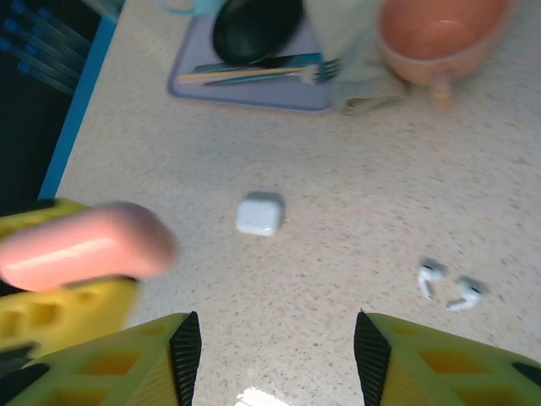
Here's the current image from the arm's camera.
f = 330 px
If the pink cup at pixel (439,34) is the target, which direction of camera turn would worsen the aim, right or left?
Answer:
Left
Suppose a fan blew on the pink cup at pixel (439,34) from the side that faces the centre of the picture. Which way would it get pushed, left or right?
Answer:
Right
